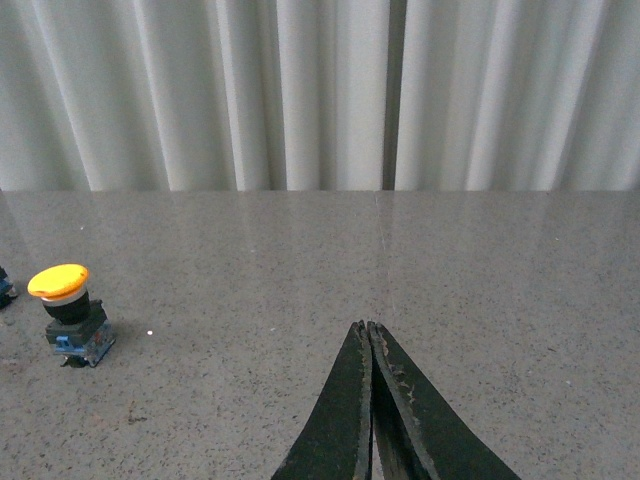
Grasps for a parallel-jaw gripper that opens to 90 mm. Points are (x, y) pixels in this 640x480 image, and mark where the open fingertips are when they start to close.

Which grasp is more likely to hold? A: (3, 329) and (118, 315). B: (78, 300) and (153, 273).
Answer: A

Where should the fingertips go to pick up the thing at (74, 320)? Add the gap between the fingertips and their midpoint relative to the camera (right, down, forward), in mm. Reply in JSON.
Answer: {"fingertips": [[24, 324], [112, 294]], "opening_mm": 61, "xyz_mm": [-192, 49, 305]}

